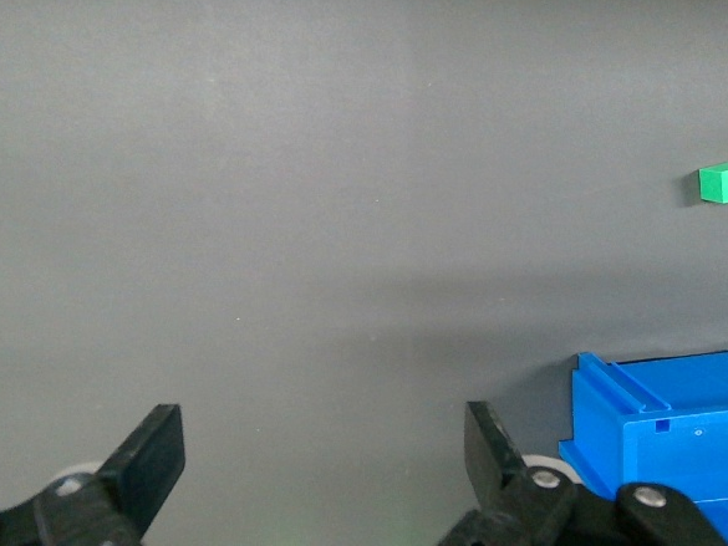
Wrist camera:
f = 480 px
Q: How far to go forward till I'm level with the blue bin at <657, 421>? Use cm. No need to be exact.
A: about 25 cm
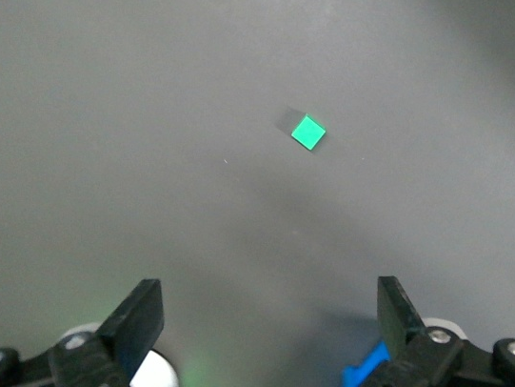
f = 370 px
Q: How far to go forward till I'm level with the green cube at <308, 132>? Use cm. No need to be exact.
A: about 37 cm
